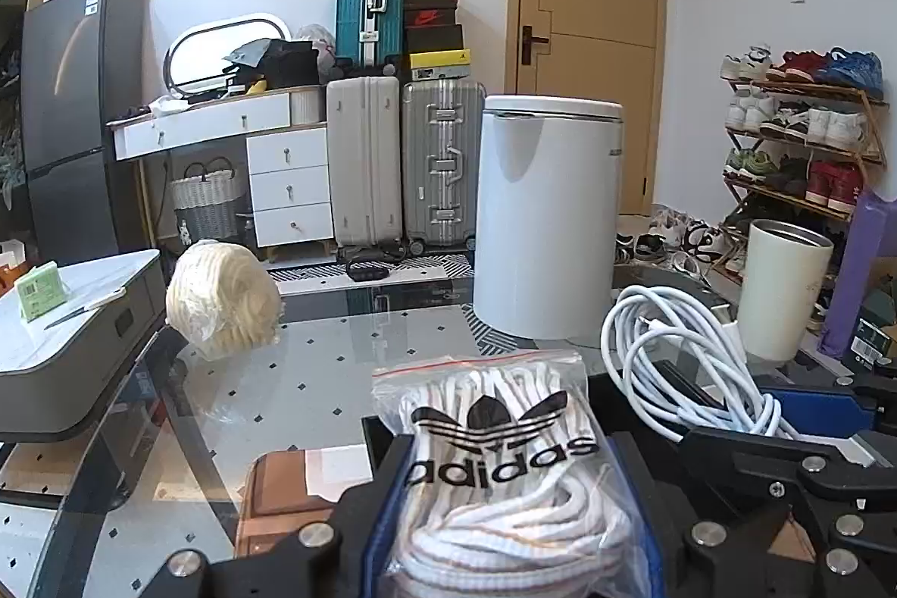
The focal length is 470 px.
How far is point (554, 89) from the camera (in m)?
2.253
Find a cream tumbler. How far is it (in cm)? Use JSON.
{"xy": [783, 290], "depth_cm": 36.9}
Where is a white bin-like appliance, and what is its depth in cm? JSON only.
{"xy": [548, 214], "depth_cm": 40.0}
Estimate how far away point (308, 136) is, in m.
1.623
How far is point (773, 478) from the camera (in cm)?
11.3
